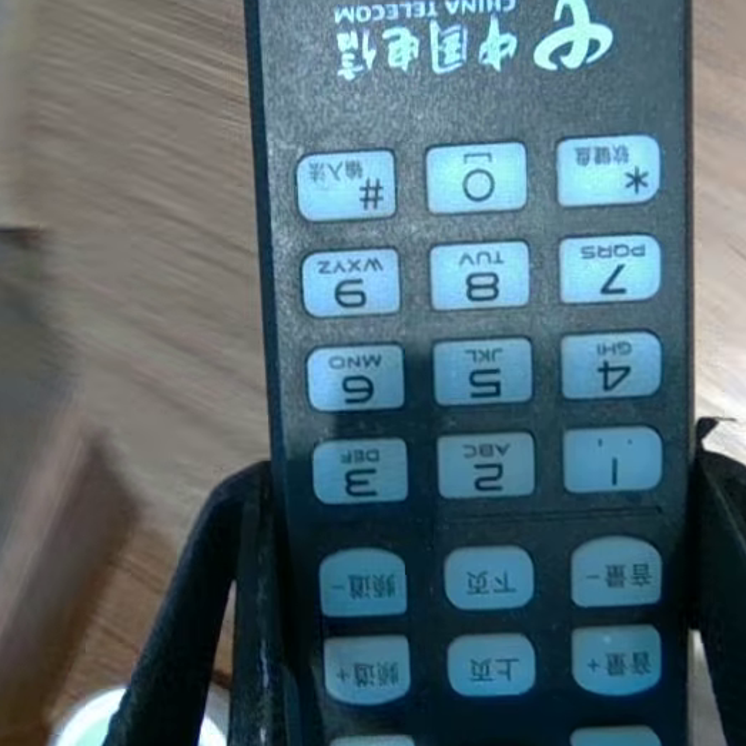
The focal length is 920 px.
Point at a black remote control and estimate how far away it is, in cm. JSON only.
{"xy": [468, 82], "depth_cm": 9.4}
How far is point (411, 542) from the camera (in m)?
0.104
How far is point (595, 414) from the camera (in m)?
0.100
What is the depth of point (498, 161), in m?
0.096
